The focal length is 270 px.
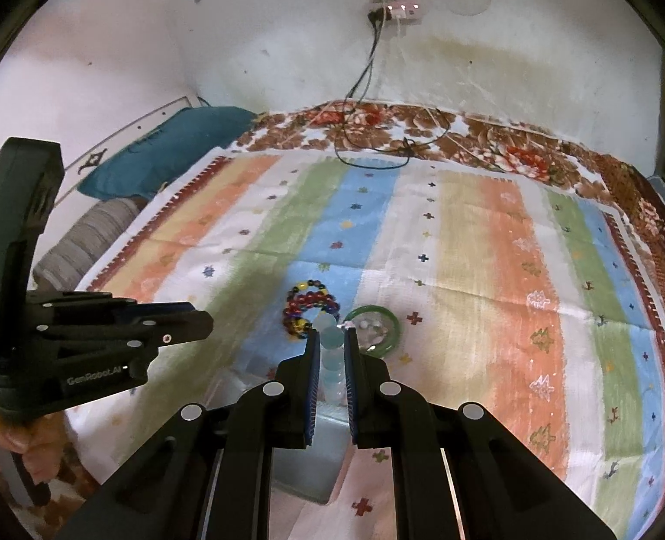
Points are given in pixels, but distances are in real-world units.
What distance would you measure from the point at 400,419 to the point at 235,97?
1.271 meters

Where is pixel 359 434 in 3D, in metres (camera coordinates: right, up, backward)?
(0.008, -0.046, -0.064)

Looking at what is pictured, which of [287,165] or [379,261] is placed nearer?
[379,261]

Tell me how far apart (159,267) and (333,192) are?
389mm

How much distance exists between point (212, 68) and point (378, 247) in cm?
114.8

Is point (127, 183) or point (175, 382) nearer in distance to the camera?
point (175, 382)

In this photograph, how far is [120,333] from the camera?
3.52 inches

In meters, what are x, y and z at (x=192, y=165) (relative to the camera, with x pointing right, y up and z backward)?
(-0.453, 0.340, -0.731)

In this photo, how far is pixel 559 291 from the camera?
30.9cm

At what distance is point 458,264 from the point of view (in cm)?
37.1

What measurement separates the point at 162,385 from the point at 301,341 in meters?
0.201

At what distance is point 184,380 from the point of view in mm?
278

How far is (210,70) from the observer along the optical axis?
858 mm

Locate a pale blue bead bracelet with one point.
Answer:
(331, 339)

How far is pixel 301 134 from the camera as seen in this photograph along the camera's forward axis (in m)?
0.794

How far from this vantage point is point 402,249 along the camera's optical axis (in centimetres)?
40.7

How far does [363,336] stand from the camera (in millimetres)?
312

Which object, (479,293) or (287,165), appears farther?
(287,165)
